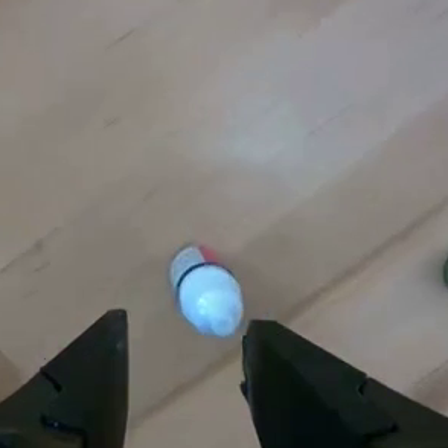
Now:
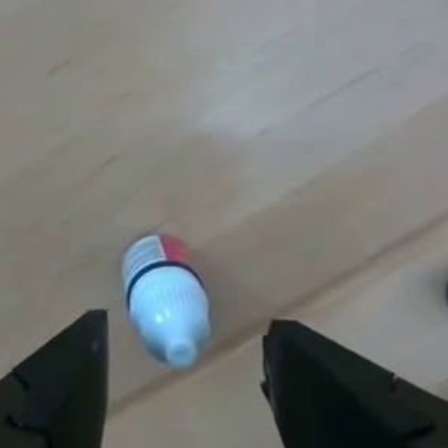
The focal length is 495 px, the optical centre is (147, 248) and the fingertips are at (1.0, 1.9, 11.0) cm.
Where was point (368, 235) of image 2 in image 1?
[372, 231]
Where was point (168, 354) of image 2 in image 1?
[215, 342]
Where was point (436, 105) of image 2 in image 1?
[411, 124]
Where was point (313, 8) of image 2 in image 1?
[301, 59]
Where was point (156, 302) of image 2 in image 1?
[198, 299]
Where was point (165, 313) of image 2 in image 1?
[206, 307]
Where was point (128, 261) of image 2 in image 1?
[174, 268]
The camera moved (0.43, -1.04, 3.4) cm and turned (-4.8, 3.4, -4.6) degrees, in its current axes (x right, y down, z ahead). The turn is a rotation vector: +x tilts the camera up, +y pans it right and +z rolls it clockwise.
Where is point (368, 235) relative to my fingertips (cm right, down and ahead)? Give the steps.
In image 1: (372, 231)
Lens distortion: small
Without the rotation = (372, 231) rotated by (4.8, -3.4, 4.6) degrees = (341, 207)
Disparity in y = 207 - 235 = -28 px
Pixels from centre = 207 - 248 = -41 px
Depth = (focal length × move down - pixels from centre × move ahead) / disparity = (495 × (-1.04) - (-41) × 3.4) / (-28) = (-514.8 - (-139.4)) / (-28) = -375.4 / (-28) = 13.4 cm
Right of the camera = (x - centre x) × depth / focal length = (368 - 147) × 13.4 / 495 = 6.0 cm
Down from the camera = (y - centre y) × depth / focal length = (235 - 248) × 13.4 / 495 = -0.4 cm
Offset = (right, down, depth) - fingertips = (6.0, -0.4, 13.4) - (1.0, 1.9, 11.0) = (5.0, -2.3, 2.4) cm
If I closed now, would that point be between the fingertips? no
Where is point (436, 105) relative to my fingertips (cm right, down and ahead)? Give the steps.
In image 1: (411, 124)
Lens distortion: small
Without the rotation = (411, 124) rotated by (4.8, -3.4, 4.6) degrees = (390, 104)
Disparity in x = 390 - 436 = -46 px
Pixels from centre = 390 - 147 = 243 px
Depth = (focal length × move right - pixels from centre × move ahead) / disparity = (495 × 0.43 - 243 × 3.4) / (-46) = (212.85 - 826.2) / (-46) = -613.35 / (-46) = 13.3 cm
Right of the camera = (x - centre x) × depth / focal length = (436 - 147) × 13.3 / 495 = 7.8 cm
Down from the camera = (y - centre y) × depth / focal length = (105 - 248) × 13.3 / 495 = -3.8 cm
Offset = (right, down, depth) - fingertips = (7.8, -3.8, 13.3) - (1.0, 1.9, 11.0) = (6.8, -5.7, 2.3) cm
If I closed now, would that point be between the fingertips? no
